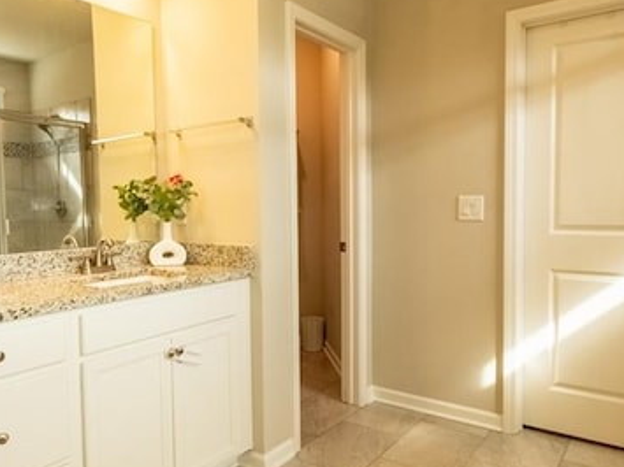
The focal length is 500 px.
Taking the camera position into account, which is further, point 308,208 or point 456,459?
point 308,208

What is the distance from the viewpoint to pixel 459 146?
103 inches

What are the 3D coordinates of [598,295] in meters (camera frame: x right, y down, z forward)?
(1.32, 0.29, 2.35)

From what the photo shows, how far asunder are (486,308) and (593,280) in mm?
497

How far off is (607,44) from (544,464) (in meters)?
1.88

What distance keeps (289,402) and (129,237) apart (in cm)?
107

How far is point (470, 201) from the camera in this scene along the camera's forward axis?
2589mm

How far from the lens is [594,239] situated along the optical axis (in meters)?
2.34

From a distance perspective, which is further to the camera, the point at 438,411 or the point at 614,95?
the point at 438,411

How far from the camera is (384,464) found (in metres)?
2.24

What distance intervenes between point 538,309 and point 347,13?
70.9 inches

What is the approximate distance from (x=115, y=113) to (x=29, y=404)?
1398 millimetres

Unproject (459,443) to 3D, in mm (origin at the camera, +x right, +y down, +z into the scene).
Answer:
(708, 1013, 2444)

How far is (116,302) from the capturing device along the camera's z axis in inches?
63.9

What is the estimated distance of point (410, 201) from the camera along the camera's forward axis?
9.10 ft

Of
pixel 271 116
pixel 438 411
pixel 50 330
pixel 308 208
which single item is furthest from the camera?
pixel 308 208

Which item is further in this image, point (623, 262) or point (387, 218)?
point (387, 218)

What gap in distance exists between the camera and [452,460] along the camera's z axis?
2270 millimetres

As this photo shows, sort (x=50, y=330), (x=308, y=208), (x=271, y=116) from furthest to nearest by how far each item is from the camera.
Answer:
(x=308, y=208)
(x=271, y=116)
(x=50, y=330)

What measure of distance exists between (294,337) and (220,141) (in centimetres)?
96

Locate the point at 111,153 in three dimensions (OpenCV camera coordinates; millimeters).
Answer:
(-928, -369, 2306)

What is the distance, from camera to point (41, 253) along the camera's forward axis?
200 centimetres

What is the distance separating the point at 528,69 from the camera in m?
2.45
